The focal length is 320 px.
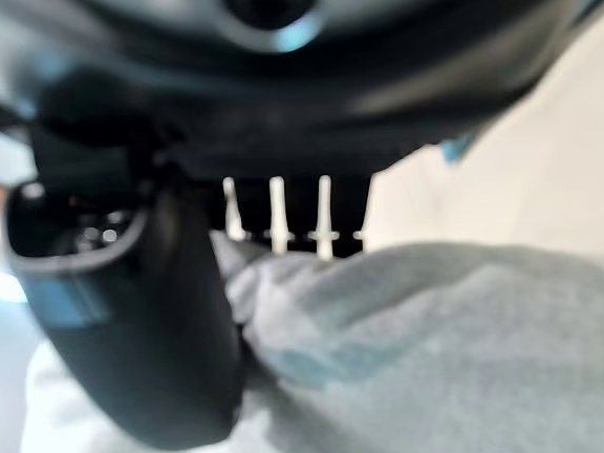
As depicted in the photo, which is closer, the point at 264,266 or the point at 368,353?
the point at 368,353

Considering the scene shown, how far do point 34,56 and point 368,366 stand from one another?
0.343 ft

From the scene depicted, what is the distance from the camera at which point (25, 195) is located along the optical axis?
61 millimetres

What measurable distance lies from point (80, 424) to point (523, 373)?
16.6 cm

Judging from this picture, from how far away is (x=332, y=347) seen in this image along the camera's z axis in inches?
3.94

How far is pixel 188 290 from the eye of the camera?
69 mm

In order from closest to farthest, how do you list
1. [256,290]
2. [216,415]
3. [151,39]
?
1. [151,39]
2. [216,415]
3. [256,290]

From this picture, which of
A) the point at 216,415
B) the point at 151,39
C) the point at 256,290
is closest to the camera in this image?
the point at 151,39

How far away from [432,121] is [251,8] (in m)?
0.038

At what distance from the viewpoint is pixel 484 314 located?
97 mm

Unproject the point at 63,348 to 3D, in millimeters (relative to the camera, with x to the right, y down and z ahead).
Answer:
(-50, 26, 64)

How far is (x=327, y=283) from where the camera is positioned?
110 mm

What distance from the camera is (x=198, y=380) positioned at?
7.8 centimetres

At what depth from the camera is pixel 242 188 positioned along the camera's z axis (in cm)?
12.2

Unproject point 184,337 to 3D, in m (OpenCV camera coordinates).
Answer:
(-0.027, 0.025, 0.071)

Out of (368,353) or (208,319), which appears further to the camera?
(368,353)

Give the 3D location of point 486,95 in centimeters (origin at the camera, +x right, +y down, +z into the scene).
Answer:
(3.3, -2.3, 5.8)

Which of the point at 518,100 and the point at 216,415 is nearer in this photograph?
the point at 518,100

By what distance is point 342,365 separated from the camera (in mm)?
99

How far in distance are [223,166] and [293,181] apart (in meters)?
0.043

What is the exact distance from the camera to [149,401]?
74 mm

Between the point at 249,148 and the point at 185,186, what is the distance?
16 mm
